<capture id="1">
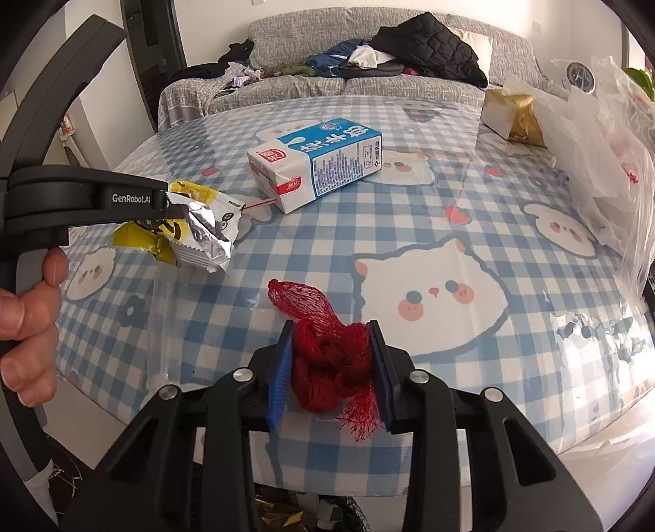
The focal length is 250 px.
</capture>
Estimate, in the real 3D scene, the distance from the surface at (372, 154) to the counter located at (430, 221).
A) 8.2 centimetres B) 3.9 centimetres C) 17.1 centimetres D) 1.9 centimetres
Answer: A
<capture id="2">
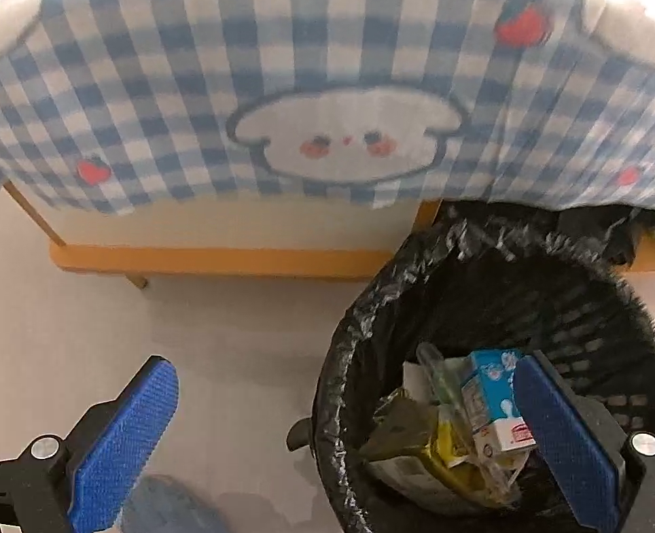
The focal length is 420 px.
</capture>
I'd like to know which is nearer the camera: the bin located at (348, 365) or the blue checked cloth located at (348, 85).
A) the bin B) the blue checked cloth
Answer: B
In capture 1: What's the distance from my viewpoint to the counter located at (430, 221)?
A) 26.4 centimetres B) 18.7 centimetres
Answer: B
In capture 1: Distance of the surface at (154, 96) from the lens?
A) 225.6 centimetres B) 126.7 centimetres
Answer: A
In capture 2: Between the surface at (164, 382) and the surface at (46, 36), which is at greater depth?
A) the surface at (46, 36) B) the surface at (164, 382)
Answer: A
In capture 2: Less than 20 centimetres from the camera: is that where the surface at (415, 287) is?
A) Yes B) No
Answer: B
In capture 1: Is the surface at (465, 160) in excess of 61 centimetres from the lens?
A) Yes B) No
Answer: B
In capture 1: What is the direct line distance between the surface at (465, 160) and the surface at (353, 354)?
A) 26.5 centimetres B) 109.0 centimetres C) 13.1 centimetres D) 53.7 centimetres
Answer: A
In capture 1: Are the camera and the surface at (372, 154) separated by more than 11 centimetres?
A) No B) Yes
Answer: B
